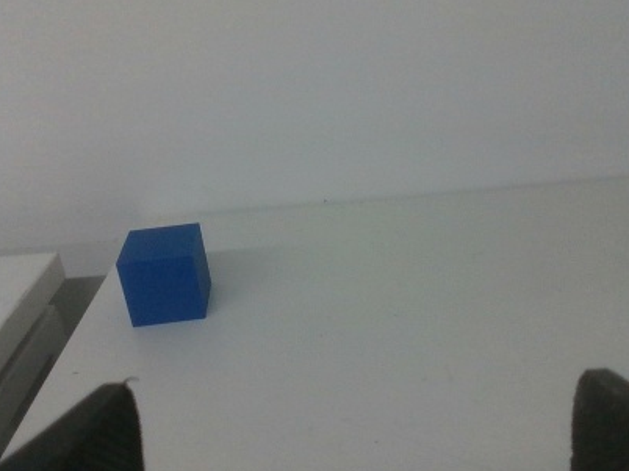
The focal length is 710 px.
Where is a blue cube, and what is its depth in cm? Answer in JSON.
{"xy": [165, 277], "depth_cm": 46.9}
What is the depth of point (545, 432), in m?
0.363
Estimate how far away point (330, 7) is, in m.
0.564
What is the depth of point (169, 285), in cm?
47.2
